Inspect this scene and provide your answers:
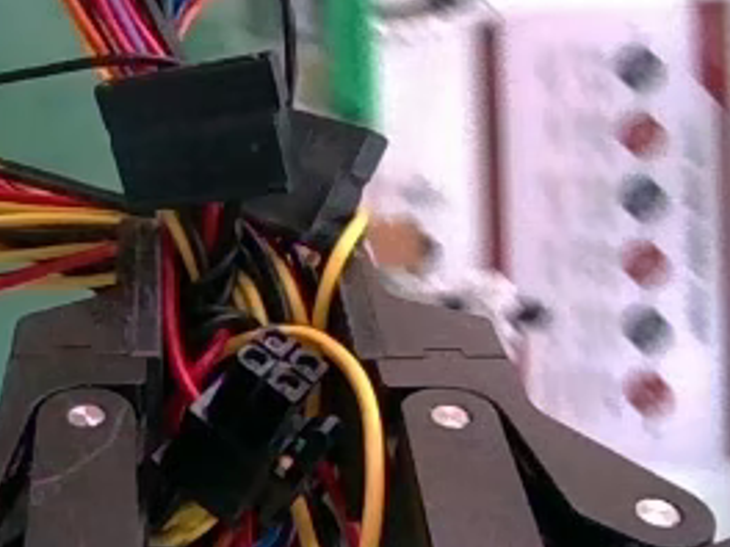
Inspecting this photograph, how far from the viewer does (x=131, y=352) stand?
0.129 m

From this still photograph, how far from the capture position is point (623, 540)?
107 millimetres

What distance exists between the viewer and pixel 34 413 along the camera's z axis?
0.118 metres

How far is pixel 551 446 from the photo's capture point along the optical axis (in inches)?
4.74
